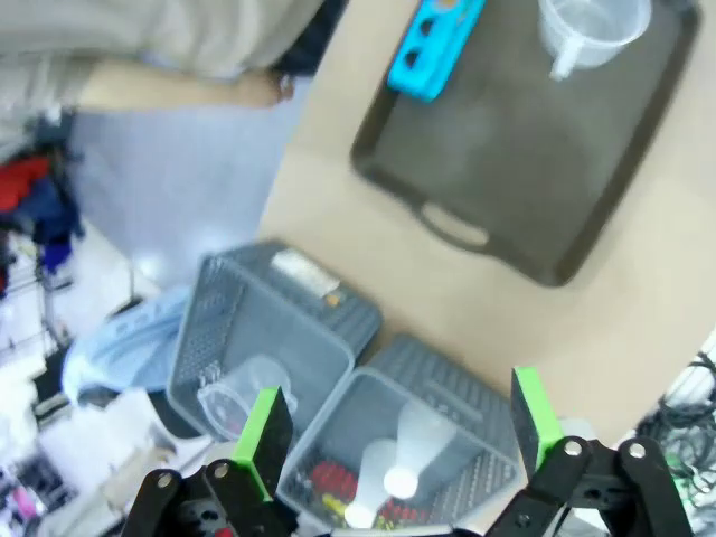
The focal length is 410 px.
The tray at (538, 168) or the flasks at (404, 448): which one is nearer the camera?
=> Between the tray at (538, 168) and the flasks at (404, 448), the one that comes first in depth is the tray.
